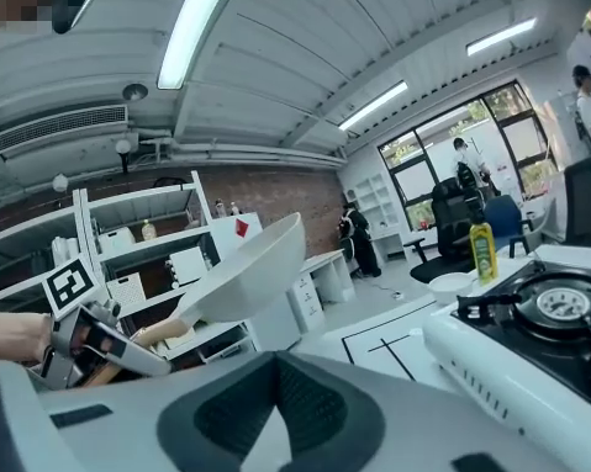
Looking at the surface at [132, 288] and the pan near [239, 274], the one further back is the surface at [132, 288].
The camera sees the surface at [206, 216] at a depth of 5.0 feet.
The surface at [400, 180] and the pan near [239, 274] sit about 15.1 feet from each other.
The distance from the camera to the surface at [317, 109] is 8.7 feet.
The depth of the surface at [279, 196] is 10.1 feet.
